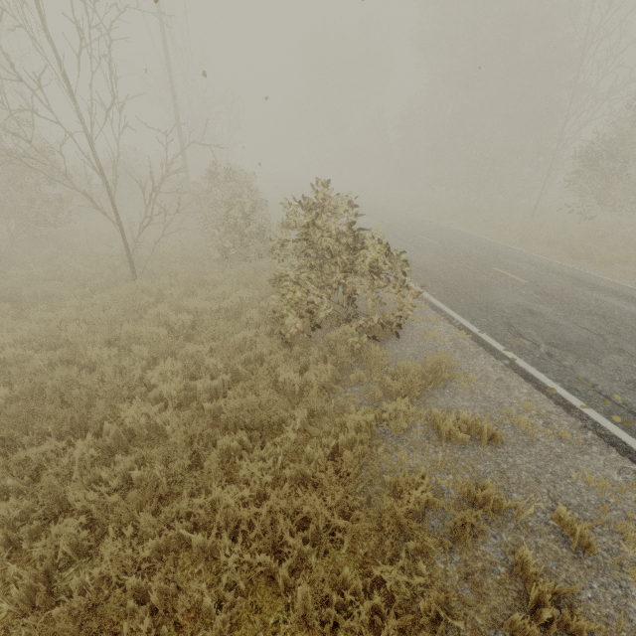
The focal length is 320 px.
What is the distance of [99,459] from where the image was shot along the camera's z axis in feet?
15.0

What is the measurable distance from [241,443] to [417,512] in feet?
8.43

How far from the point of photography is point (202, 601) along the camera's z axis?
317 cm

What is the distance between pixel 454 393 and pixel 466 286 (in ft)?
17.0

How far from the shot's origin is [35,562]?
3.42 m

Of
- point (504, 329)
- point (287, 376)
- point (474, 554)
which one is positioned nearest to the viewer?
point (474, 554)

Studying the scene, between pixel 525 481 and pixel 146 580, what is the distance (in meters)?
4.58

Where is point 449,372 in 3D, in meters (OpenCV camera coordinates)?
(2.41, 0.99, 5.82)

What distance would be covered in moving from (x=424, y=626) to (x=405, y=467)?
164cm

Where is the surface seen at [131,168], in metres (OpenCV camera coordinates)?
(-12.15, -9.75, 20.73)

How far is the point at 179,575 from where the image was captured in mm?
3258

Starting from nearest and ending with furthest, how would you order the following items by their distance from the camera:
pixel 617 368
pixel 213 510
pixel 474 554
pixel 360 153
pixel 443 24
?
1. pixel 474 554
2. pixel 213 510
3. pixel 617 368
4. pixel 443 24
5. pixel 360 153

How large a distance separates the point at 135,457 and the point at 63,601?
1.53 m

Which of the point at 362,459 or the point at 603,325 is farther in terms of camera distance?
the point at 603,325

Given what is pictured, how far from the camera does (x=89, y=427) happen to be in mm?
4898

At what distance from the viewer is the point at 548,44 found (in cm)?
2109

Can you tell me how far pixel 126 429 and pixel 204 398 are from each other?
117 centimetres

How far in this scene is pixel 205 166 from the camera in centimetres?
3136

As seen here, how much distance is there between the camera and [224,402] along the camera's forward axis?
17.6 feet

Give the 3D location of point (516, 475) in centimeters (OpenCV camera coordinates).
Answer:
(269, 214, 431)

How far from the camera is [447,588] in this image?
3.22m

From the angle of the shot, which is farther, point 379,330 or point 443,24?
point 443,24

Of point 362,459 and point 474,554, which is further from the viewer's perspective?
point 362,459
